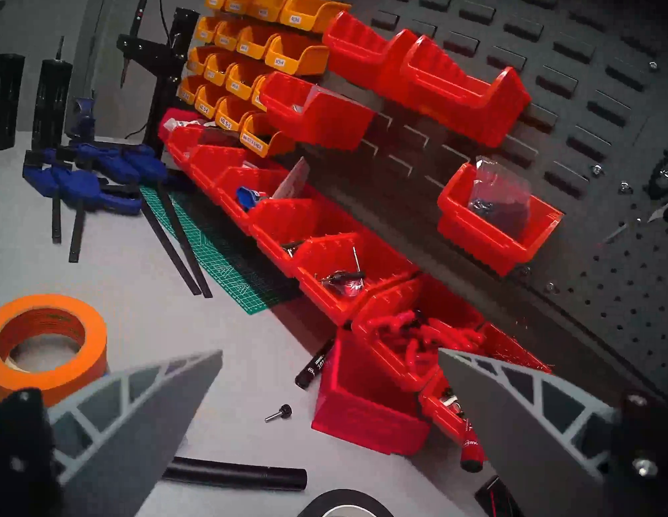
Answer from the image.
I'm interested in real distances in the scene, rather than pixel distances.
The straight-line distance between the spot at (433, 412) and the spot at (80, 257) is 50.3 cm.
The spot at (233, 149) and the spot at (290, 515) sit about 58.3 cm from each other.
Depth comparison of the spot at (80, 257) and the spot at (233, 149): the farther is the spot at (233, 149).
